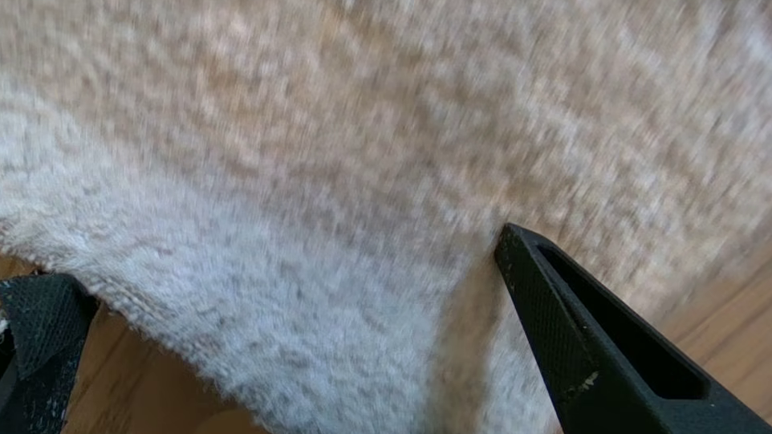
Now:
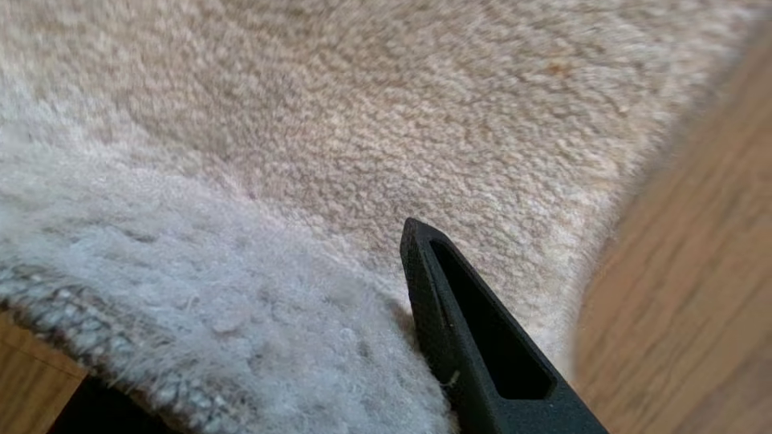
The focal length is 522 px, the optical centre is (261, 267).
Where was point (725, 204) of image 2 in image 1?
out of view
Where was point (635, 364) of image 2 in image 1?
out of view
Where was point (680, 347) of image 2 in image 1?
out of view
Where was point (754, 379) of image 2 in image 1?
out of view
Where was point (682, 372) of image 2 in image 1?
out of view
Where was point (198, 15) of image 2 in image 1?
out of view
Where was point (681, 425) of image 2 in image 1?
out of view
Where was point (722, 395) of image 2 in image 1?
out of view
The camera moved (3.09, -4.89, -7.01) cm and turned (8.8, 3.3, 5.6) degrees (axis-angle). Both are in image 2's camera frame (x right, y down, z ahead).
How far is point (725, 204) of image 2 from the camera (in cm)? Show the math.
Match in image 1: out of view, so can't triangulate
Depth ≈ 19.1 cm
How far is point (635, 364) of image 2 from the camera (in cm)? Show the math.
Match in image 1: out of view, so can't triangulate
Depth ≈ 20.5 cm
